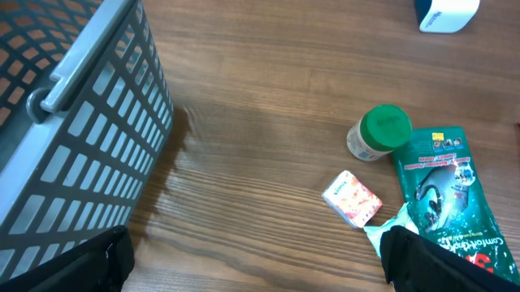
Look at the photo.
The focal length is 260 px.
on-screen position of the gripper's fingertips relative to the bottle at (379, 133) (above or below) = below
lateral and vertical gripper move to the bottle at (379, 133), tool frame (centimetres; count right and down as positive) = [+16.6, +7.3]
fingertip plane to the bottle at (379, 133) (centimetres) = 26.7
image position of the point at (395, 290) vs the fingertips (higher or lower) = lower
